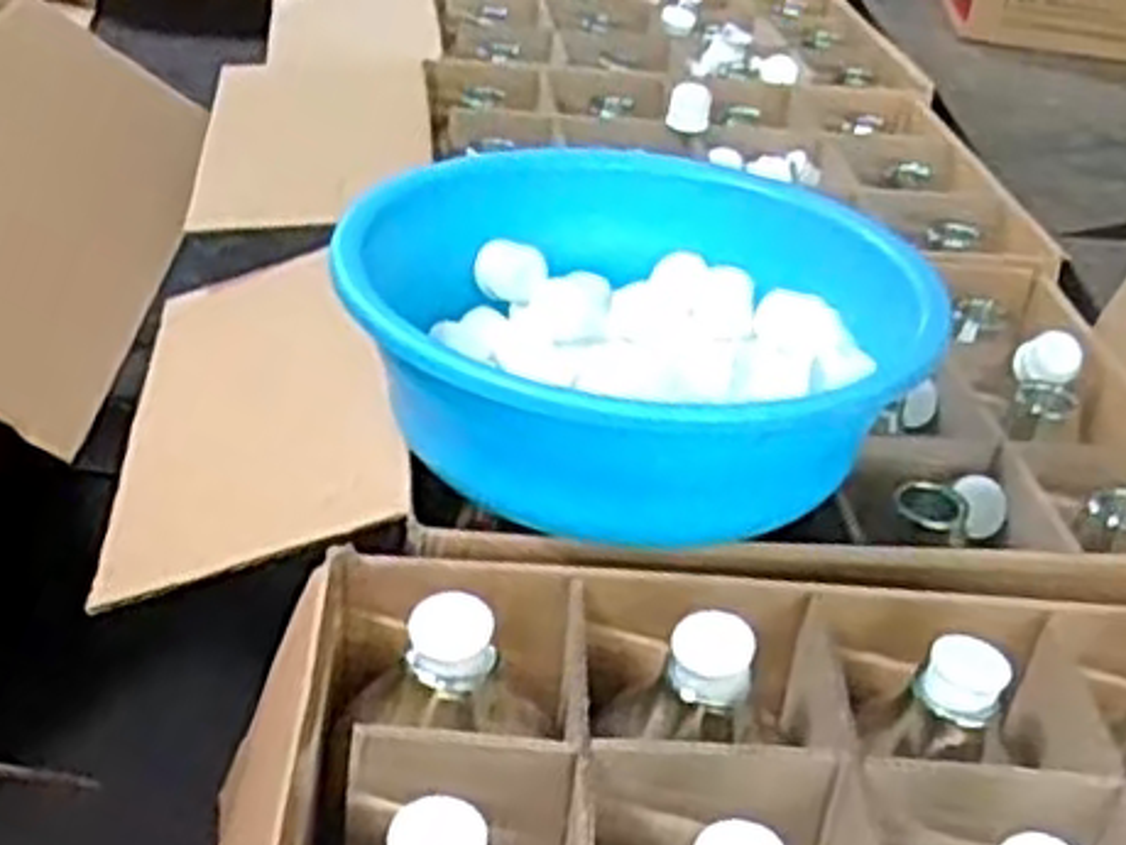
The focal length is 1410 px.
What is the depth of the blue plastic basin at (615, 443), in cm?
92.7
